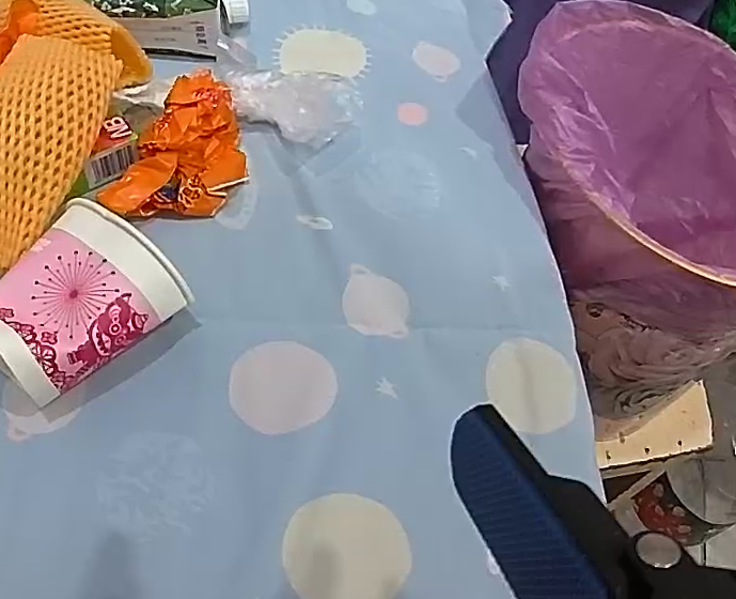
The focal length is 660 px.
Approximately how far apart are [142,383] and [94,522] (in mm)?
70

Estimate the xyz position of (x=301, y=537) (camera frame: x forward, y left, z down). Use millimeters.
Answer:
(260, 23, 98)

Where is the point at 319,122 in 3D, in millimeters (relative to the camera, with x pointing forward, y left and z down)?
(361, 25, -99)

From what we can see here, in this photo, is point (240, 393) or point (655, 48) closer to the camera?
point (240, 393)

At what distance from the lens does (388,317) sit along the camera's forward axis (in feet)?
1.062

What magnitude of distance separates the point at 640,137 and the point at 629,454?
0.868 feet

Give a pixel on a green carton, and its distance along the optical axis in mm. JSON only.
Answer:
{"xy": [161, 10], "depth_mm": 387}

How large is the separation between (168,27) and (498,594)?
386mm

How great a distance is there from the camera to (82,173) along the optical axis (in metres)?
0.330

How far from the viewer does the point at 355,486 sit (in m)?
0.275

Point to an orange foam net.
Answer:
[22, 154]

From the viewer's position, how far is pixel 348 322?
31.9cm

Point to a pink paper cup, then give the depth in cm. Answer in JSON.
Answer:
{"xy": [83, 317], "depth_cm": 25.9}

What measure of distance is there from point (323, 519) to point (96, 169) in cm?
22.2

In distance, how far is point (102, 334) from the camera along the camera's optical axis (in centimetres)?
25.9

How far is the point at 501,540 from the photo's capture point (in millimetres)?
102

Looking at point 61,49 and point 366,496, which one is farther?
point 61,49

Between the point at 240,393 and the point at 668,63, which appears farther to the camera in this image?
the point at 668,63

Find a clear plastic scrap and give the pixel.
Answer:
(300, 101)

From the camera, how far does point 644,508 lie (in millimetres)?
945

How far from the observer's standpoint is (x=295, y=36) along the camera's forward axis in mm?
437
